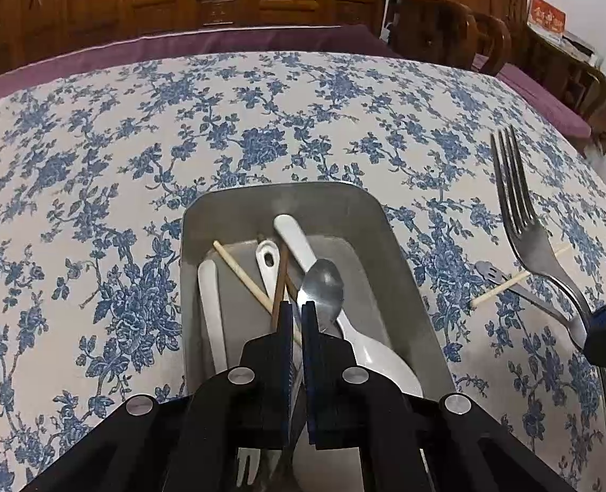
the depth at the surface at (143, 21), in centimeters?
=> 82.1 cm from the camera.
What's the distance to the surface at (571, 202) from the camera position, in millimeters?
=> Depth: 331 mm.
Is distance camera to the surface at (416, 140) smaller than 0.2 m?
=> No.
